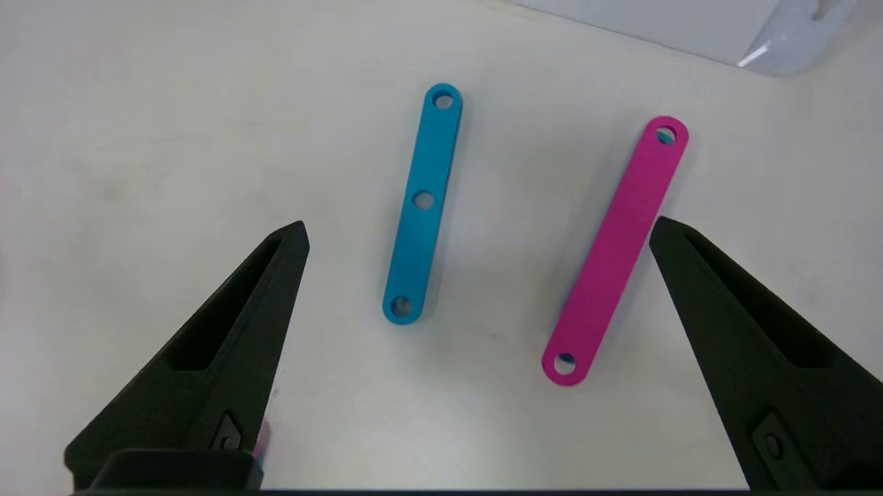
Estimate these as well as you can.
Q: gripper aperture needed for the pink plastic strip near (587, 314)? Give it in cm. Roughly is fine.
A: 2cm
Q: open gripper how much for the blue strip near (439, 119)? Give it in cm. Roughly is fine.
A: 2cm
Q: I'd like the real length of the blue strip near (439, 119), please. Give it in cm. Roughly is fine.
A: 12cm
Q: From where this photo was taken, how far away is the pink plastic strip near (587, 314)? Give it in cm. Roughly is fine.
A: 19cm
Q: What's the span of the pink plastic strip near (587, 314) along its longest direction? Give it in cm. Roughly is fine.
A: 13cm
